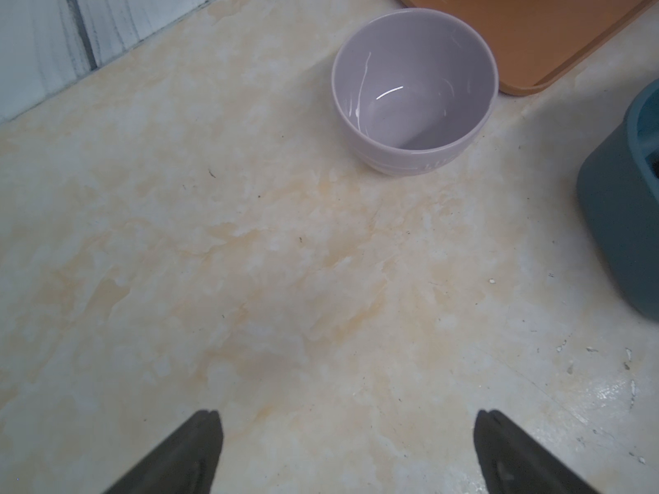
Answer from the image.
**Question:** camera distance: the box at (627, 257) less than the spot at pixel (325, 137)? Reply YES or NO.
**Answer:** YES

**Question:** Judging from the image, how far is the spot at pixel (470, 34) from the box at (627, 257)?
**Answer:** Straight line: 18.1cm.

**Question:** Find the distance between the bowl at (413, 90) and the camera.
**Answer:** The bowl at (413, 90) sits about 23.3cm away.

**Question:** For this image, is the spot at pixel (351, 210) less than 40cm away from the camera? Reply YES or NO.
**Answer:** YES

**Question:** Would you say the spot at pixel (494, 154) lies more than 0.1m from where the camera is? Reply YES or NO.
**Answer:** YES

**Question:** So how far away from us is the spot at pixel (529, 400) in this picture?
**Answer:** Depth: 18.6cm.

